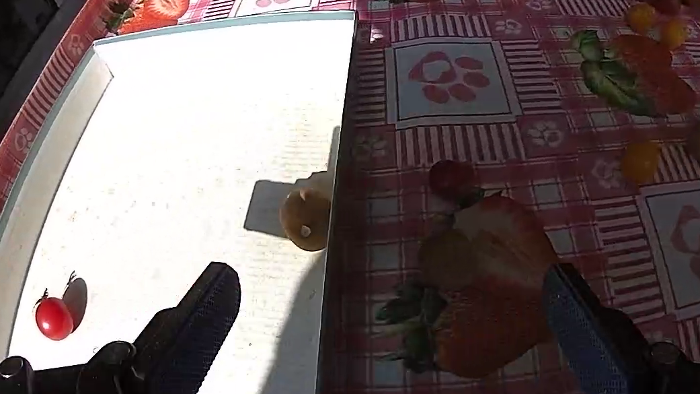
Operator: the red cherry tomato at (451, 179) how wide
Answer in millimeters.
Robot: around 22mm
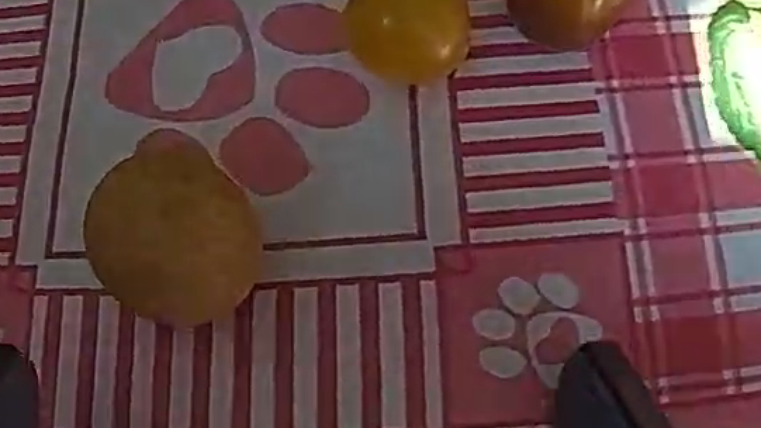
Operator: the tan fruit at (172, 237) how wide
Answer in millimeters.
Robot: around 27mm
